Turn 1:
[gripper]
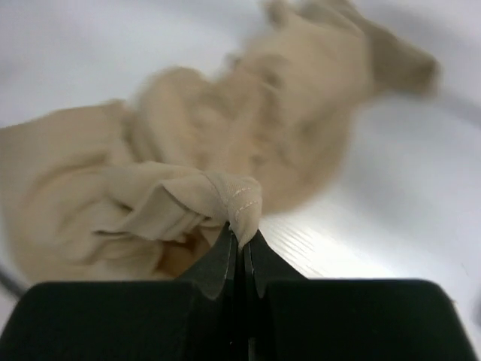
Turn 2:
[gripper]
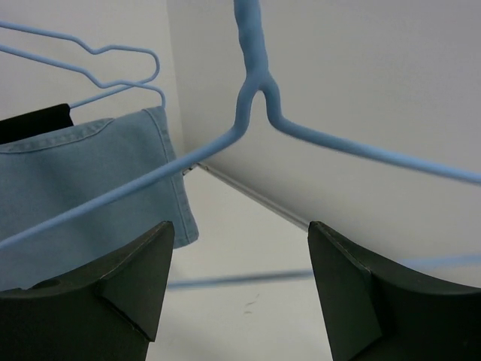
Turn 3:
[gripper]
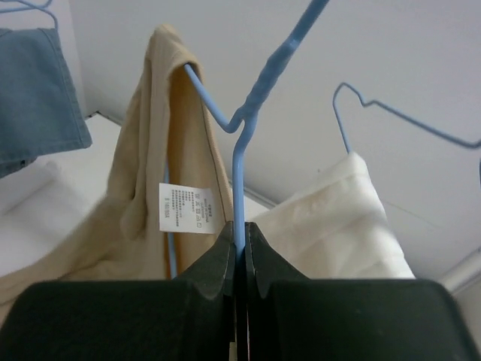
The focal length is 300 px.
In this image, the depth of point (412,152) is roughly 24.1 inches.
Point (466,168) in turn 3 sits 23.0 inches from the camera.
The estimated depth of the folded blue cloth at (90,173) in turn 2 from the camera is 11.3 inches.
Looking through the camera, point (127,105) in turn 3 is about 34.9 inches away.
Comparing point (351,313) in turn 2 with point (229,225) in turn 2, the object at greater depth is point (229,225) in turn 2.
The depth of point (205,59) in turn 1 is 13.7 inches.
